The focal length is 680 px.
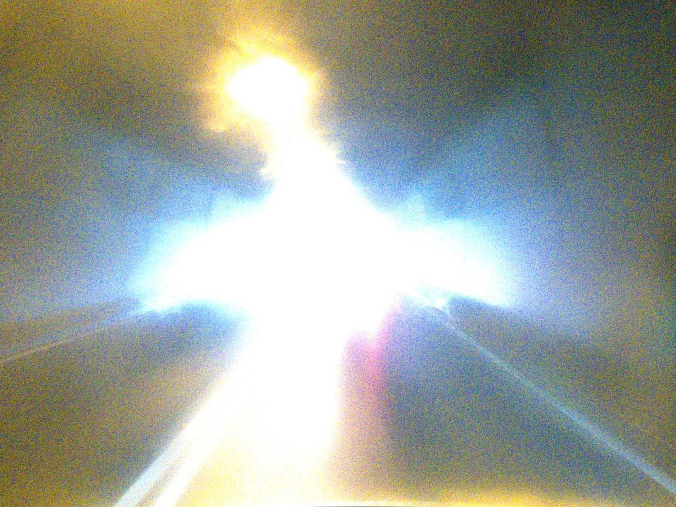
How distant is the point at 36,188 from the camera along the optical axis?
46.9 feet

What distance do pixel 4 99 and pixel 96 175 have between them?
5.10 m

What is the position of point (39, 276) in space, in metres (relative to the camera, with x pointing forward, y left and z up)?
(14.74, 6.32, -0.47)

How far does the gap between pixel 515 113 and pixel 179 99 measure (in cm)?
779

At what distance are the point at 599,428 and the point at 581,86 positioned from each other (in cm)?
617

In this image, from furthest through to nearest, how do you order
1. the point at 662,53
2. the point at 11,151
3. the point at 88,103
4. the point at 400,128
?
the point at 400,128 > the point at 88,103 > the point at 11,151 > the point at 662,53

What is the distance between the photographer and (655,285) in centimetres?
849

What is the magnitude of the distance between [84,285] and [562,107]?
1179 cm

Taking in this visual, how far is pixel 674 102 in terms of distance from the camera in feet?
26.5

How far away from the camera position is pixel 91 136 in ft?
53.3

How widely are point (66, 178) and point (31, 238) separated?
2421 millimetres

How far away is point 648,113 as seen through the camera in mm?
8590

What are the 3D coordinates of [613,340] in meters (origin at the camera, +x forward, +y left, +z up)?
(9.47, -3.87, -1.17)

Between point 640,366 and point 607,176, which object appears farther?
point 607,176

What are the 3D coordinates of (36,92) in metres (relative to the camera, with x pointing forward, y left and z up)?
(13.32, 5.79, 2.95)

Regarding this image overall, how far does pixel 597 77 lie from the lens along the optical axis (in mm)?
10125

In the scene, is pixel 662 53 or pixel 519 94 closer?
pixel 662 53

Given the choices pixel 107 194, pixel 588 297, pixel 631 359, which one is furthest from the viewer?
pixel 107 194

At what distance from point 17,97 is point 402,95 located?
8.20 metres

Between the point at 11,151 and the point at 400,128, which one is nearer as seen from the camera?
the point at 11,151

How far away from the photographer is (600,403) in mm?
6921

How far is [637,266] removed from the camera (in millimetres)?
9154

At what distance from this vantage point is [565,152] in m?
12.0
